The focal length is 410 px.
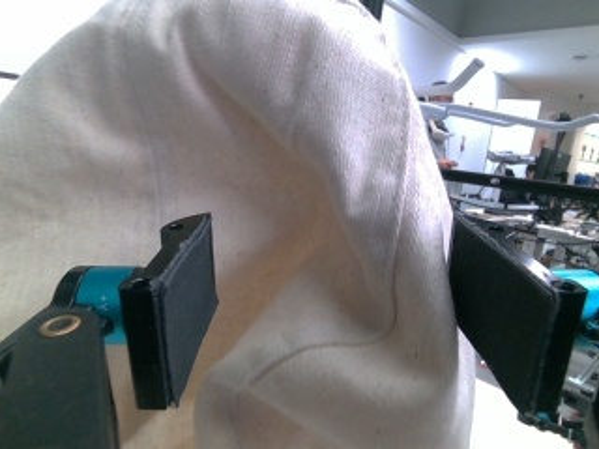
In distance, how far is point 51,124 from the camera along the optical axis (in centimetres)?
16.3

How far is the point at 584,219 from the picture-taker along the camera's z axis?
2197 mm

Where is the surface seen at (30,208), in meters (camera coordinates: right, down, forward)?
(-0.108, -0.006, 0.160)

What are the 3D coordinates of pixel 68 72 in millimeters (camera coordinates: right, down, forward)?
(-97, -64, 168)

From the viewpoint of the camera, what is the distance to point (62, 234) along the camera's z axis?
160 mm

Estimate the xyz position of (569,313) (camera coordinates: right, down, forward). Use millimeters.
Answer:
(47, 15, 71)

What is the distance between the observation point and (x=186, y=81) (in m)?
0.16

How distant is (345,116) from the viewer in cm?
12.3

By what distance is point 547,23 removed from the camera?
5.06 meters

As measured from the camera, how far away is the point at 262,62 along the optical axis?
0.14 metres

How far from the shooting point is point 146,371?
7.3 centimetres

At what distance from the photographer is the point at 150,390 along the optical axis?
0.240 ft
